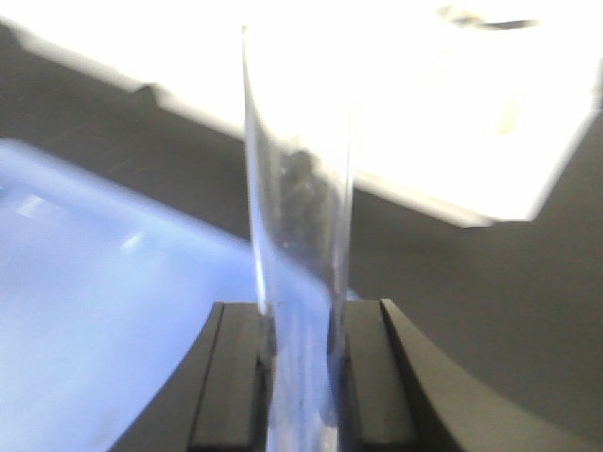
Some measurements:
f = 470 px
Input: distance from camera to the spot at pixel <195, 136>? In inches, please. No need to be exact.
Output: 16 inches.
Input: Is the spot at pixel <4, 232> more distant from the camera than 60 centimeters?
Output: No.
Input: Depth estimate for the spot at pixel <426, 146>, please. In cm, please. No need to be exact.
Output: 38 centimeters.
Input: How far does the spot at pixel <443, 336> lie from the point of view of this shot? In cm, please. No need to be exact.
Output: 33 centimeters.
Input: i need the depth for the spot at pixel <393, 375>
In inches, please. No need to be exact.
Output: 3 inches.
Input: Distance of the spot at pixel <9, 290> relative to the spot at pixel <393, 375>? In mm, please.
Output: 331 millimeters.
